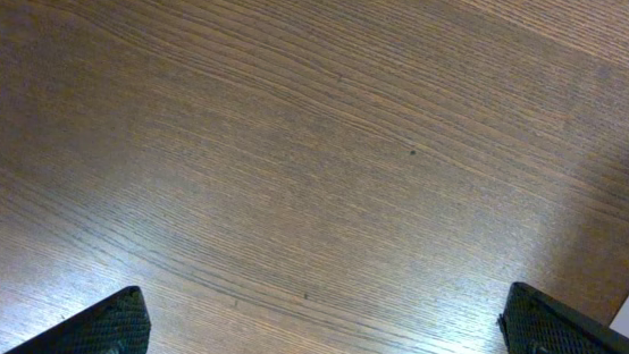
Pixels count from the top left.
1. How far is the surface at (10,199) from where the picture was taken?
11.9 inches.
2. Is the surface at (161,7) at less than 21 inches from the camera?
Yes.
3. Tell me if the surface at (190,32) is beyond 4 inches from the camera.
Yes.
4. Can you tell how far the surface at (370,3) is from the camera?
9.8 inches.
